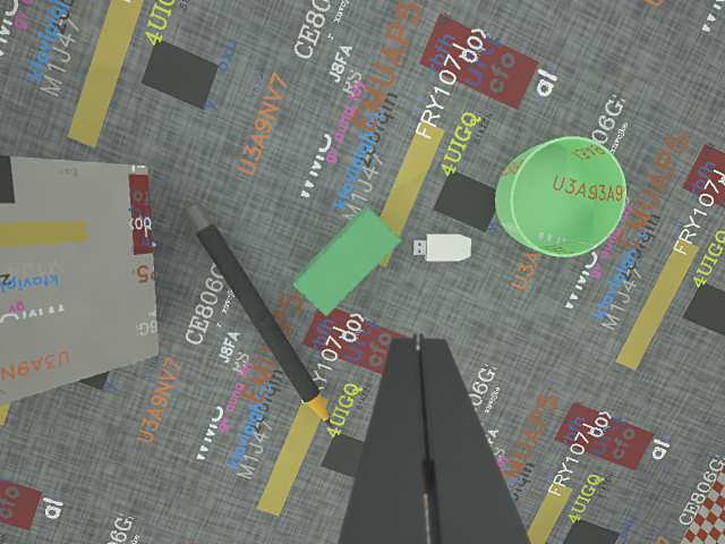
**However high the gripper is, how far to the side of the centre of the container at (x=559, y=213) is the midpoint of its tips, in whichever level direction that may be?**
9.9 centimetres.

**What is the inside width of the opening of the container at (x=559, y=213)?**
5.4 centimetres.

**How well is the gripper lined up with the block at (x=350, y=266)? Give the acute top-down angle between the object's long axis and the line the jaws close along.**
45°.

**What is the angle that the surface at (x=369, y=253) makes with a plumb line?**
90°.

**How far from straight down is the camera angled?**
10°.

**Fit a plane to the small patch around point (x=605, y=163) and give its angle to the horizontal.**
87°.

